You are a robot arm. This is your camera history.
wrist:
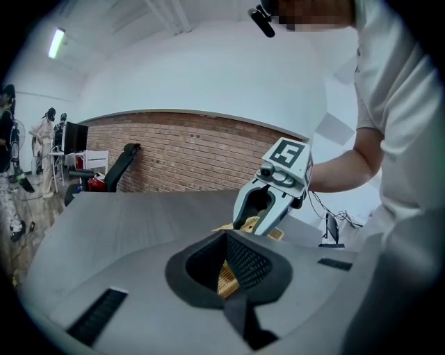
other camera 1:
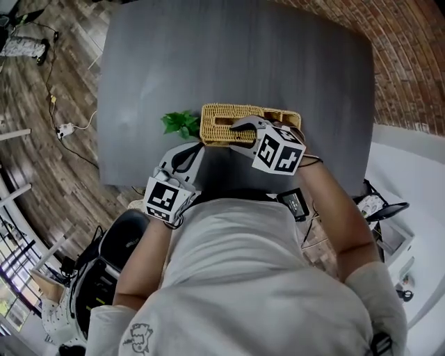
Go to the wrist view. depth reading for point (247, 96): 79.7 centimeters
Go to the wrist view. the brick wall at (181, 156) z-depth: 110.9 centimeters
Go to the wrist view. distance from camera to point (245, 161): 104.0 centimeters
